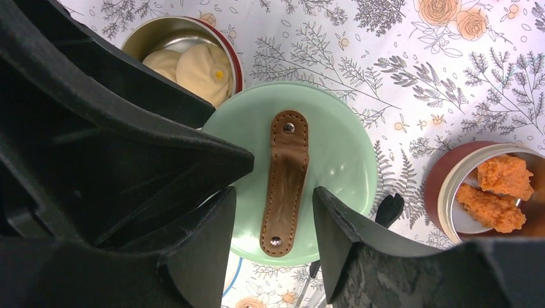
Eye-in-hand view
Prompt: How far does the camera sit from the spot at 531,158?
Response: Around 259 millimetres.

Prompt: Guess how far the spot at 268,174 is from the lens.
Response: Looks like 137 millimetres.

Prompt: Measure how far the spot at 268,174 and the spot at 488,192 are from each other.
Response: Straight line: 278 millimetres.

